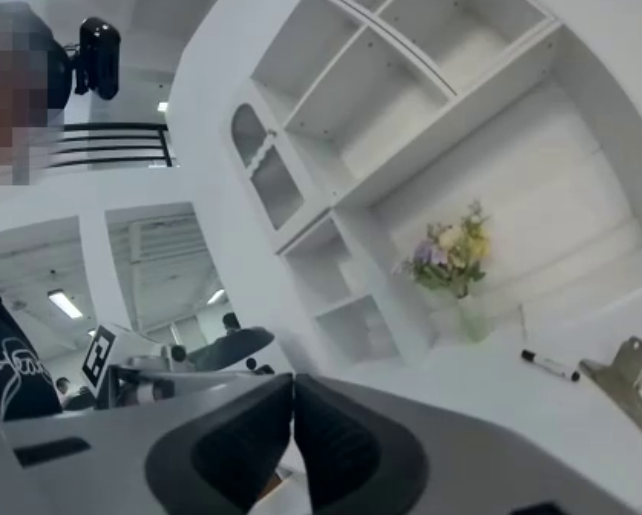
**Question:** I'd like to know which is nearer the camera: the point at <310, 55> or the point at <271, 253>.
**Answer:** point at <310, 55>

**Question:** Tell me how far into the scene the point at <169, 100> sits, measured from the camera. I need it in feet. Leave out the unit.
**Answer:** 6.7

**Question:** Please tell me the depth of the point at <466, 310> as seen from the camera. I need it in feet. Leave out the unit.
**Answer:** 1.8

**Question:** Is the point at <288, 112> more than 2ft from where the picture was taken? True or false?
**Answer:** true

